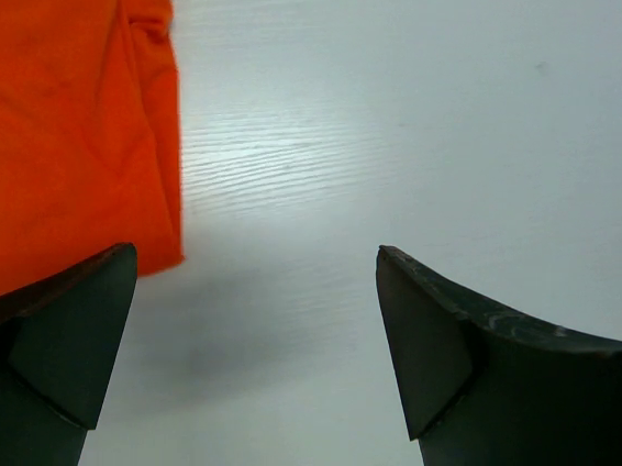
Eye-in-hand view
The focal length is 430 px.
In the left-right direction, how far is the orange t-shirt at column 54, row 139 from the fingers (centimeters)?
Left by 12.8 cm
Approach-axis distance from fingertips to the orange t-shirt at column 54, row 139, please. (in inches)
4.6 in
